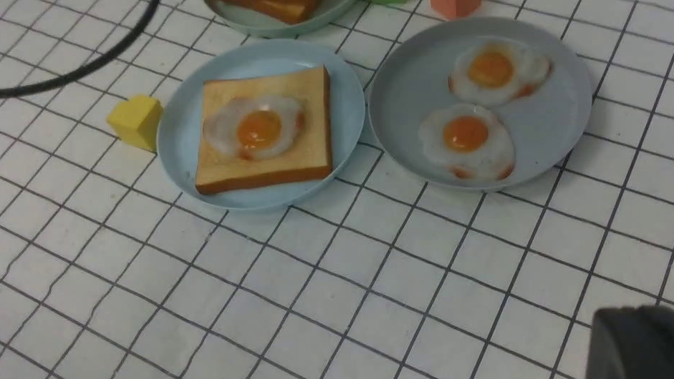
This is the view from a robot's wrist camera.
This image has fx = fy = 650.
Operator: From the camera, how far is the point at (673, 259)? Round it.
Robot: Estimated at 46 centimeters.
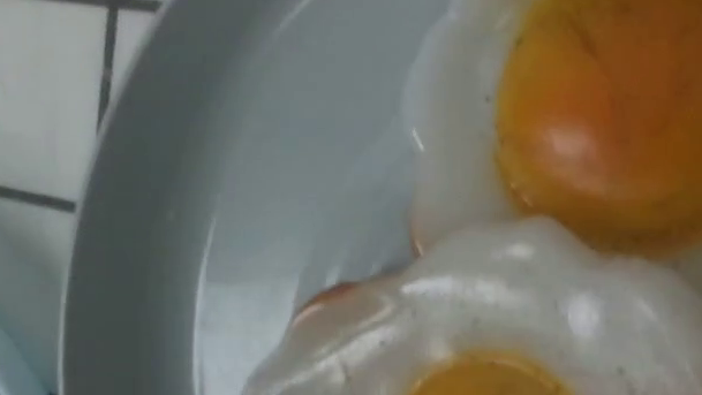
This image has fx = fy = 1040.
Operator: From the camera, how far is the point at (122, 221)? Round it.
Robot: Estimated at 19 centimeters.
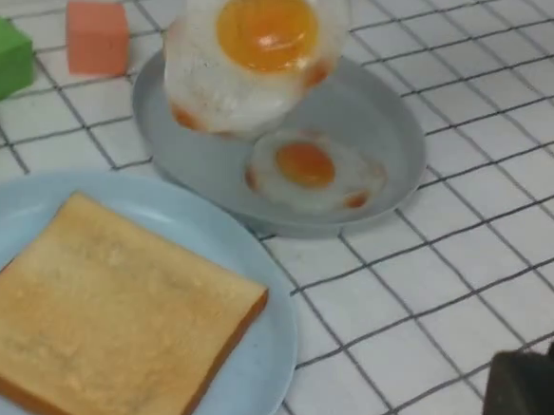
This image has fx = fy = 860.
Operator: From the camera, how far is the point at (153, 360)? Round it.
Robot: Estimated at 38 centimeters.
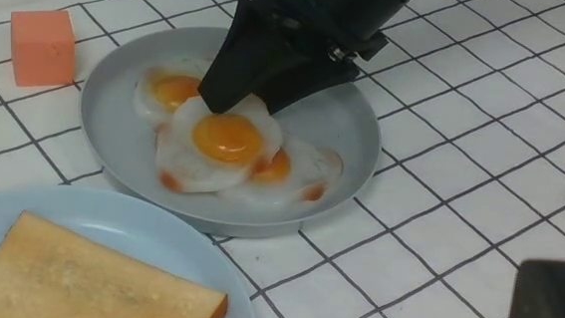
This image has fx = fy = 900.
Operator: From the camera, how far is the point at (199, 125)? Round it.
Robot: Estimated at 53 centimeters.
